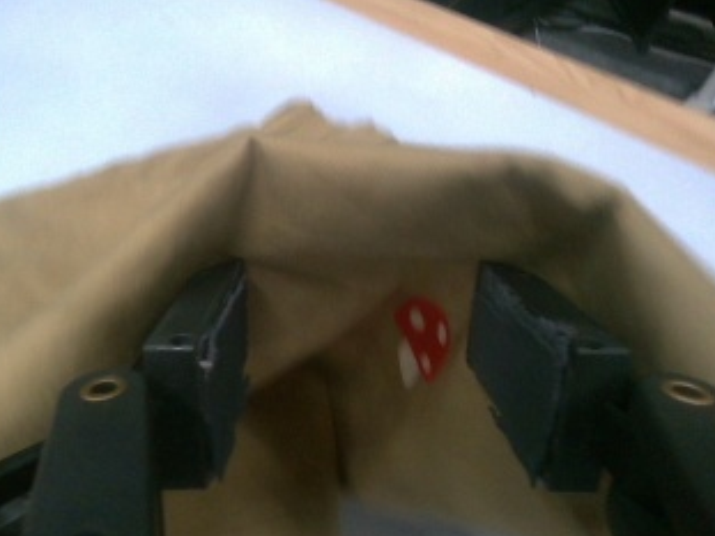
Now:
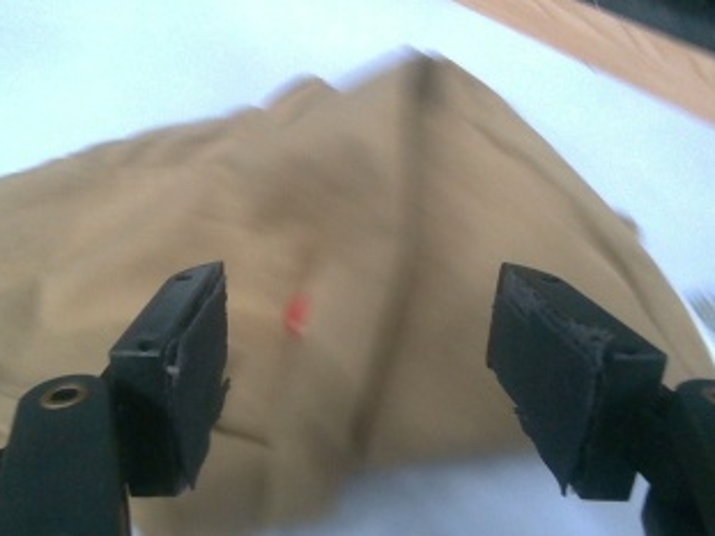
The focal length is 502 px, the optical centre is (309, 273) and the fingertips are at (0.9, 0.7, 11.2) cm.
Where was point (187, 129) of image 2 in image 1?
[193, 145]
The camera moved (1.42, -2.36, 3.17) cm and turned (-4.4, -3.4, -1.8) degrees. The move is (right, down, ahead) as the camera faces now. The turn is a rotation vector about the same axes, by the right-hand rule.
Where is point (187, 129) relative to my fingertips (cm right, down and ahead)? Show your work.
Same point in image 1: (193, 145)
Lens distortion: small
With the camera's turn undone = (193, 145) rotated by (4.4, 3.4, 1.8) degrees = (226, 102)
Disparity in x = 226 - 187 = 39 px
Pixels from centre = 226 - 309 = -83 px
Depth = (focal length * move right - pixels from centre * move ahead) / disparity = (502 * 1.42 - (-83) * 3.17) / 39 = (712.84 - (-263.11)) / 39 = 975.95 / 39 = 25.0 cm
Right of the camera = (x - centre x) * depth / focal length = (187 - 309) * 25.0 / 502 = -6.1 cm
Down from the camera = (y - centre y) * depth / focal length = (129 - 273) * 25.0 / 502 = -7.2 cm
From the fingertips = (right, down, depth) - fingertips = (-6.1, -7.2, 25.0) - (0.9, 0.7, 11.2) = (-7.0, -7.9, 13.8) cm
Between the fingers? no
